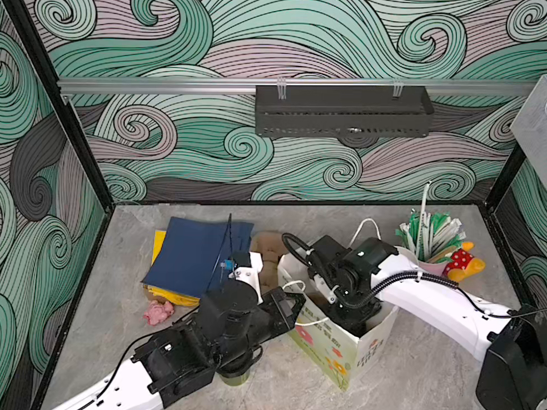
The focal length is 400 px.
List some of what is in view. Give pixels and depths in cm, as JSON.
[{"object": "green paper coffee cup", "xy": [242, 379], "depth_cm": 84.6}, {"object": "red yellow plush toy", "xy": [463, 264], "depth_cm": 102.2}, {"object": "wrapped straws bundle", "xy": [430, 235], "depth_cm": 93.7}]
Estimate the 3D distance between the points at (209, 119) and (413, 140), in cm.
55.5
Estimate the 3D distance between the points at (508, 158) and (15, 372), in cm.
134.0
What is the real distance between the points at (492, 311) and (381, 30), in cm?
67.5
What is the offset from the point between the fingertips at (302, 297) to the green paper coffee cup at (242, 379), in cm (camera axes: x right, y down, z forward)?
-11.7, 19.4, 14.8
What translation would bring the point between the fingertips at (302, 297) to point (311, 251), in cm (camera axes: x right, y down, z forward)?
1.5, -7.9, -1.3
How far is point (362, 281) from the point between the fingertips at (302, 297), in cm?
13.2
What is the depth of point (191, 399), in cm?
86.6
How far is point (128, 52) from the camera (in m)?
0.92
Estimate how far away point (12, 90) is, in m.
0.84
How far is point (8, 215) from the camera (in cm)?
83.8
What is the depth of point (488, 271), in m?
1.07
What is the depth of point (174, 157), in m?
1.15
